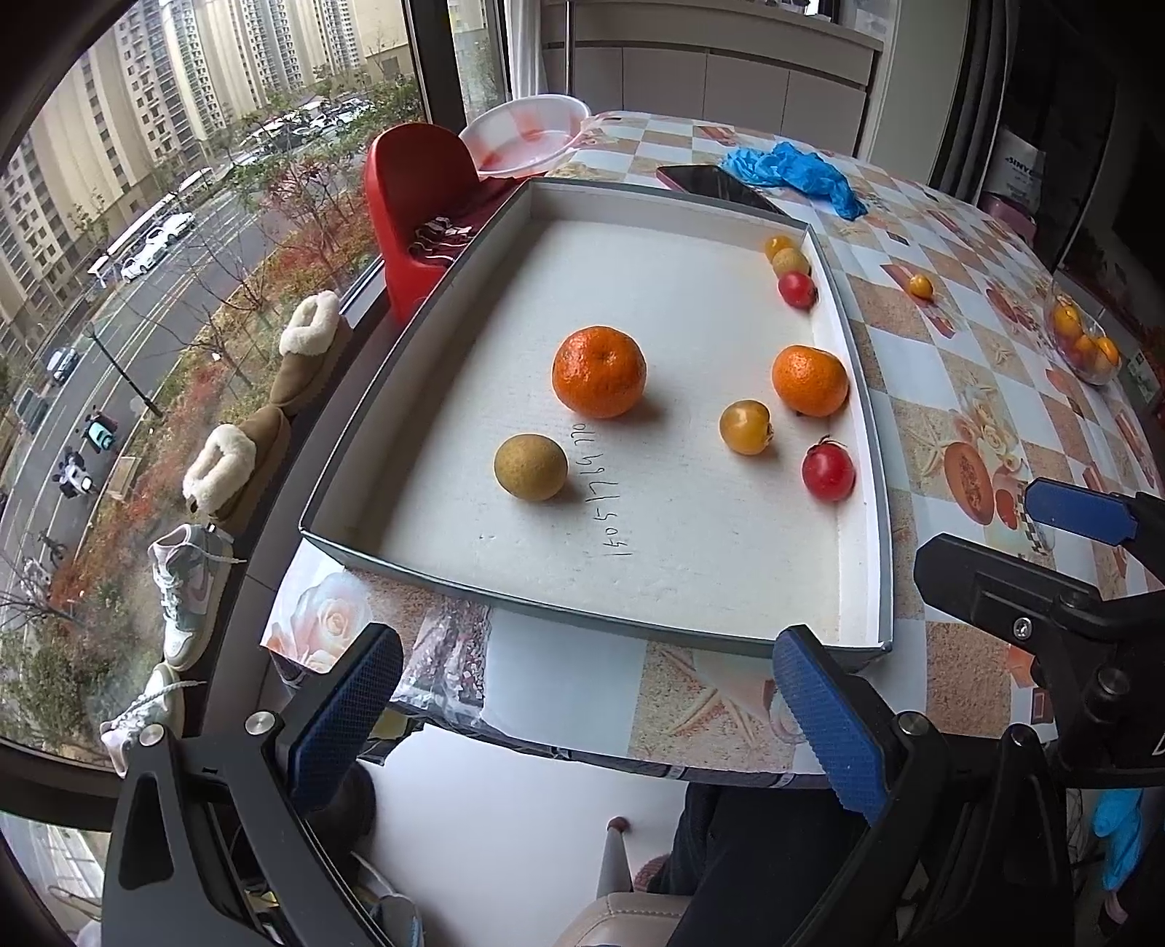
width across the large orange mandarin near (601, 369) = 0.038 m
the tan round fruit near (528, 465) span across = 0.027 m
spatial distance the large orange mandarin near (601, 369) to the tan round fruit near (528, 465) = 0.048 m
